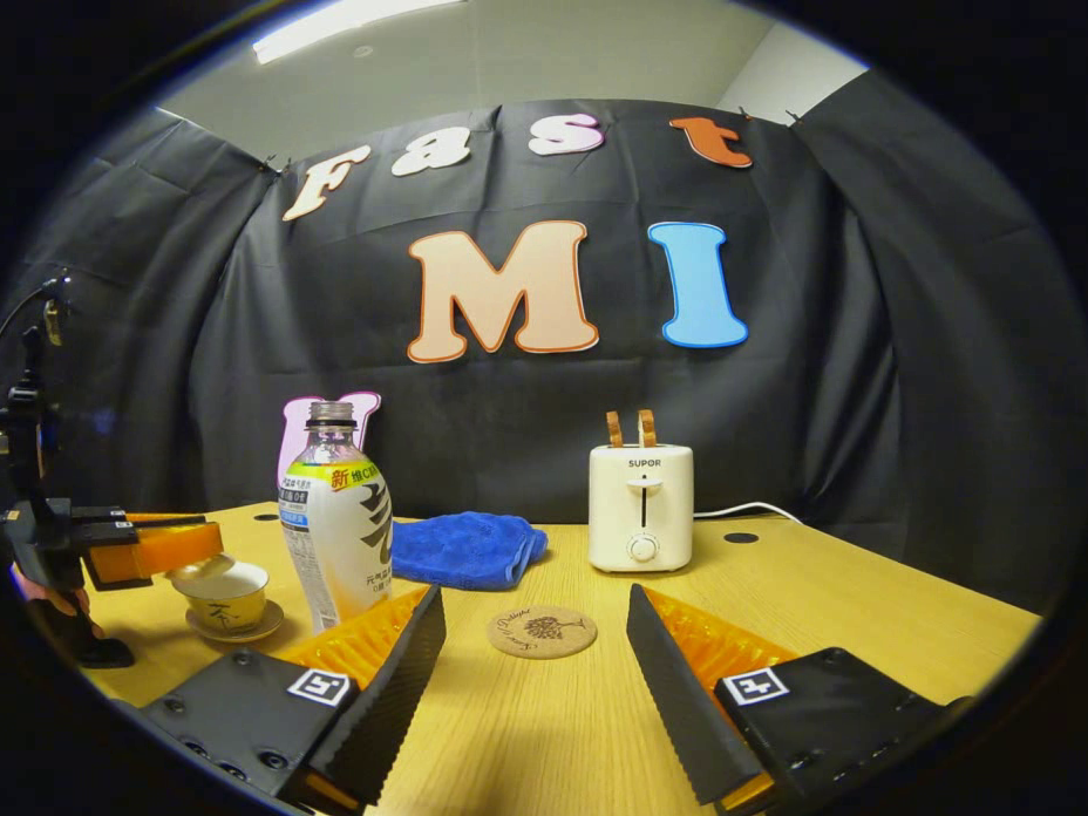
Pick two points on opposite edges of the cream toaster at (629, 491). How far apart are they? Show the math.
Physical size ≈ 12.5 cm
Opposite edges: (589, 491), (693, 491)
Size in the image = 693 - 589 = 104 px
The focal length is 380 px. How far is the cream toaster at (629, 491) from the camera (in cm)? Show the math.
Distance = focal length * physical size / size in the image = 380 * 12.5 / 104 = 45.7 cm
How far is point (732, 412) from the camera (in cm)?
64.8
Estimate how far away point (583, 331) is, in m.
0.68
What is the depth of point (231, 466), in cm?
78.3
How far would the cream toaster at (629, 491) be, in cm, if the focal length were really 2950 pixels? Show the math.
Distance = focal length * physical size / size in the image = 2950 * 12.5 / 104 = 354.6 cm
